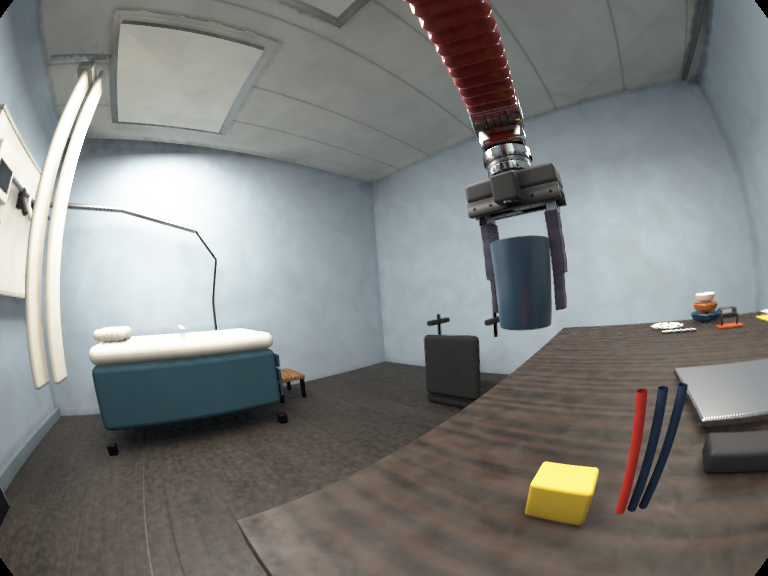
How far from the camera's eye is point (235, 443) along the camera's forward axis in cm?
168.3

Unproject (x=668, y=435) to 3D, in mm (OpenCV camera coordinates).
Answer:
(231, 120, 122)

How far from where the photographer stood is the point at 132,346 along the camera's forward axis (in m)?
1.387

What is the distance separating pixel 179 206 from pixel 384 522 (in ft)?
11.238

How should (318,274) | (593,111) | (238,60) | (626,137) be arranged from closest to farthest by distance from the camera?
(238,60) → (626,137) → (593,111) → (318,274)

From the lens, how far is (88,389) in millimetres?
1593

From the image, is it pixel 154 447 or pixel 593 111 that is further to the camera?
pixel 593 111

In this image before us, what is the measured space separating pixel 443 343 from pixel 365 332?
2.121m

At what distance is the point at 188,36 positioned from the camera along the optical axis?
1084 millimetres

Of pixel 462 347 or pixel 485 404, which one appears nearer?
pixel 485 404

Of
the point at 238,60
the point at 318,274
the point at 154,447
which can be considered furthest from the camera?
the point at 318,274

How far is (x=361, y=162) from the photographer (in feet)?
12.556

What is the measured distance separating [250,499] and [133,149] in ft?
11.706

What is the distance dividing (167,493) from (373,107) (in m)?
3.599

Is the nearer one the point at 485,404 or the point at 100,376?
the point at 485,404

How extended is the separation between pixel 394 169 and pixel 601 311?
136.46 inches

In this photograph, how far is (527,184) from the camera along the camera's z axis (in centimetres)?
29.8

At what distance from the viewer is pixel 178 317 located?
8.048 ft

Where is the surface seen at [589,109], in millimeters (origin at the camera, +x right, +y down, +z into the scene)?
(2259, -1962, 2085)

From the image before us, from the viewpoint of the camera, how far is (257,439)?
1.788 meters

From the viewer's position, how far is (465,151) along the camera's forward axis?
3.314 m

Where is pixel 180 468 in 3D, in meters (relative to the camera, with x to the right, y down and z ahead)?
(-1.299, 1.152, 1.211)

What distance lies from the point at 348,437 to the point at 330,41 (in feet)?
9.934
